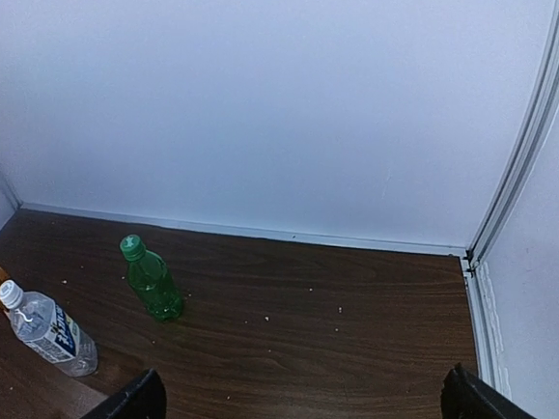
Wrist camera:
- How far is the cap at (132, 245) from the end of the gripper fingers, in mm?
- 354mm
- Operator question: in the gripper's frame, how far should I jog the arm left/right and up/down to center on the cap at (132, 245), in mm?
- Left: 212mm, down: 94mm
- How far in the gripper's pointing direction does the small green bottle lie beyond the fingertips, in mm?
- 274mm
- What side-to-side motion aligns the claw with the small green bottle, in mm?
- Left: 202mm
